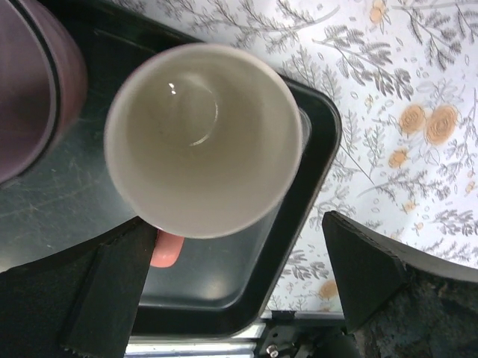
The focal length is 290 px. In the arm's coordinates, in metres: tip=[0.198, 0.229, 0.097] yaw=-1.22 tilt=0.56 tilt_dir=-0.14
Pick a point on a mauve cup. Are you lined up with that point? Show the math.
Mauve cup: at (54, 86)
Spot straight below the gripper: (208, 163)
Error right in the picture ≈ -0.071 m
Error up in the picture ≈ 0.067 m
Picture right, in the arm's axes = (cos(yaw), sin(yaw)) = (cos(-1.22), sin(-1.22)) = (0.344, -0.939)
Picture up, in the arm's axes = (-sin(yaw), cos(yaw)) = (0.939, 0.344)
Move = error right · picture right + error up · picture up = -0.071 · (0.344, -0.939) + 0.067 · (0.939, 0.344) = (0.038, 0.090) m
New position = tip + move = (0.198, 0.229) + (0.038, 0.090) = (0.236, 0.319) m
Distance to move = √(0.038² + 0.090²) = 0.098 m
Lined up (within 0.02 m)? 0.098 ≥ 0.02, so no
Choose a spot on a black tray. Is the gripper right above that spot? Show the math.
Black tray: at (216, 290)
Spot straight below the gripper: (208, 163)
Error right in the picture ≈ 0.002 m
Error up in the picture ≈ -0.133 m
Picture right, in the arm's axes = (cos(yaw), sin(yaw)) = (cos(-1.22), sin(-1.22)) = (0.344, -0.939)
Picture up, in the arm's axes = (-sin(yaw), cos(yaw)) = (0.939, 0.344)
Move = error right · picture right + error up · picture up = 0.002 · (0.344, -0.939) + (-0.133) · (0.939, 0.344) = (-0.124, -0.048) m
New position = tip + move = (0.198, 0.229) + (-0.124, -0.048) = (0.074, 0.181) m
Distance to move = √((-0.124)² + (-0.048)²) = 0.133 m
Lined up (within 0.02 m)? 0.133 ≥ 0.02, so no
